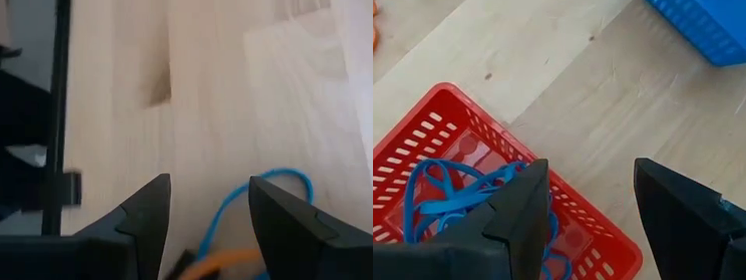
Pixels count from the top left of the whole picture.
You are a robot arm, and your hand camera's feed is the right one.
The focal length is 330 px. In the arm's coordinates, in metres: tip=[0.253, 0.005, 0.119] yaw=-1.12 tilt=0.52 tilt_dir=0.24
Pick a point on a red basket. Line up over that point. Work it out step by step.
Red basket: pixel (387, 187)
Going straight down, the gripper lands at: (563, 176)
Error right in the picture: about -0.108 m
Error up in the picture: about -0.007 m
Picture right, in the arm's axes = (cos(yaw), sin(yaw)) = (cos(-1.12), sin(-1.12)) = (0.436, -0.900)
Picture up, in the arm's axes = (-sin(yaw), cos(yaw)) = (0.900, 0.436)
Move = error right * picture right + error up * picture up = -0.108 * (0.436, -0.900) + (-0.007) * (0.900, 0.436) = (-0.053, 0.094) m
Target = tip + move = (0.253, 0.005) + (-0.053, 0.094) = (0.200, 0.099) m
Distance to move = sqrt((-0.053)^2 + 0.094^2) = 0.108 m
Lined up to begin with (within 0.02 m)? 0.108 >= 0.02, so no
